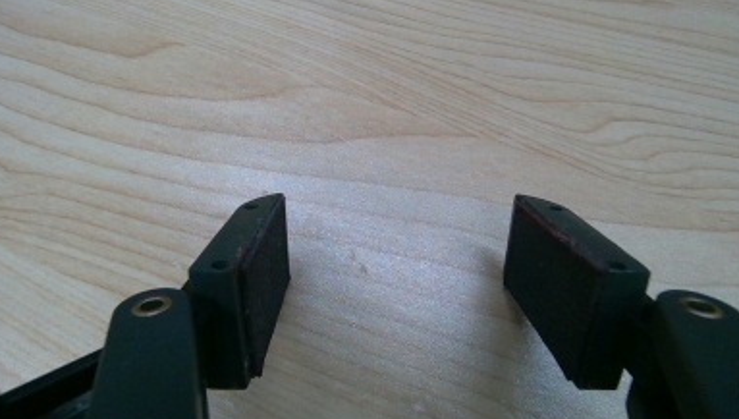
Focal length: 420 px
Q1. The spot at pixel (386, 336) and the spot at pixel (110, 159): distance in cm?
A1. 9.8cm.

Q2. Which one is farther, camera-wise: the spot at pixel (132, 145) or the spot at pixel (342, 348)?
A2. The spot at pixel (132, 145).

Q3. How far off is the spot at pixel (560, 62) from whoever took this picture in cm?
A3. 15.1cm.

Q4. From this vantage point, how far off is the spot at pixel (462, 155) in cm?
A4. 13.0cm.

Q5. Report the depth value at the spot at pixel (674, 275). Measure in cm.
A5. 11.2cm.

